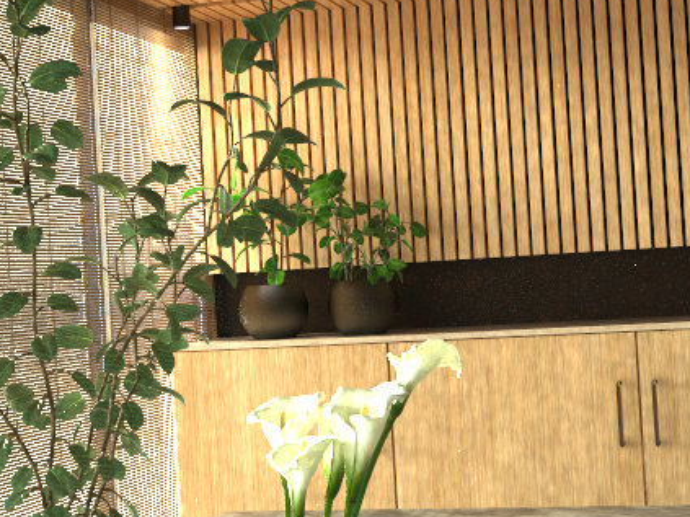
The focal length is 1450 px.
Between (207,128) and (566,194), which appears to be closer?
(566,194)

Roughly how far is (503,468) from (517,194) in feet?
4.93

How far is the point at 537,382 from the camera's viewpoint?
709 centimetres

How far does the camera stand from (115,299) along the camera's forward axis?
669 cm

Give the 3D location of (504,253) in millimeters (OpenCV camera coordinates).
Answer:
(857, -26, 7738)

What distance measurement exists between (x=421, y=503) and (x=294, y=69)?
8.24 ft

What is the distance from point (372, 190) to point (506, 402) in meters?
1.50

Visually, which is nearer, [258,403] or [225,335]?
[258,403]

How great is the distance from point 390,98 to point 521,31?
80cm

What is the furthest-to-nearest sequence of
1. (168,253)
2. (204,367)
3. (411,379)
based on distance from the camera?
(204,367)
(168,253)
(411,379)

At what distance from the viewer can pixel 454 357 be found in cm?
205

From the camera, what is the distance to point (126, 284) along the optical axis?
6.11 meters

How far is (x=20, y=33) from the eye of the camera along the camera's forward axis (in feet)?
16.2

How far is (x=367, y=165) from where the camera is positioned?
815 centimetres

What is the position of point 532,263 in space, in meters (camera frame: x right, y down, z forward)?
(1.03, 0.03, 7.90)

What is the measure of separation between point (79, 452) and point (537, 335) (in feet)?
8.35

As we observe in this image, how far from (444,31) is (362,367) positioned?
193cm

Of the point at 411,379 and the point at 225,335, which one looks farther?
the point at 225,335

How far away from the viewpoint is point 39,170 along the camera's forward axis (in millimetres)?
5403

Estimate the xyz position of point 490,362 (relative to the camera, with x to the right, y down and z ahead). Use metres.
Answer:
(0.72, 0.52, 7.15)

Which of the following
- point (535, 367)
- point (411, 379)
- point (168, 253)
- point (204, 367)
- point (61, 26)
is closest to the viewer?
point (411, 379)

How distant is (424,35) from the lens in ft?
25.8

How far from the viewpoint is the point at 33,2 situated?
5.03 m
